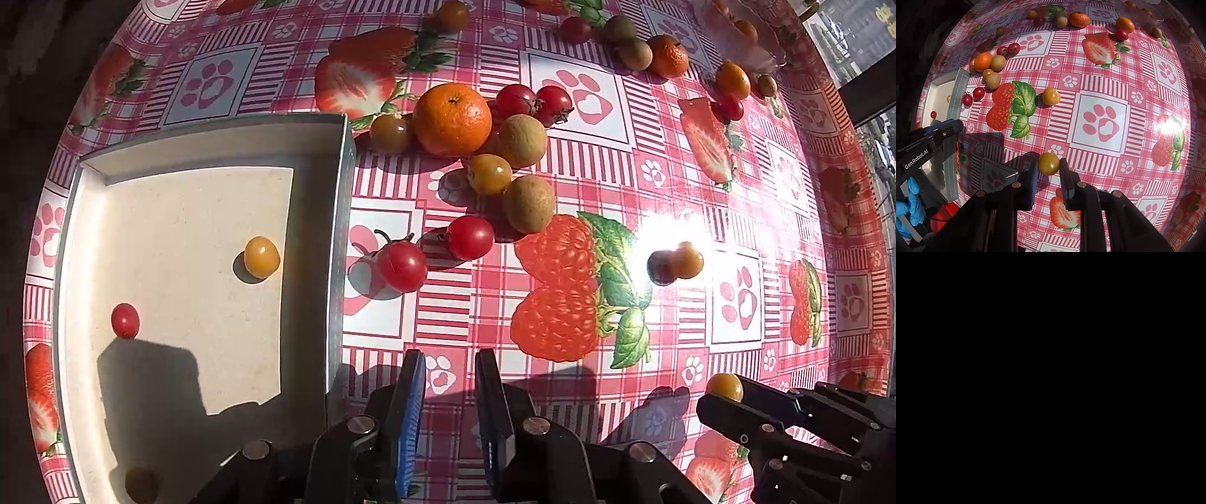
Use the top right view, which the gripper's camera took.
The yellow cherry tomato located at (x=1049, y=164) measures 2cm across.
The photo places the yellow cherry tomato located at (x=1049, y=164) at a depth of 11cm.
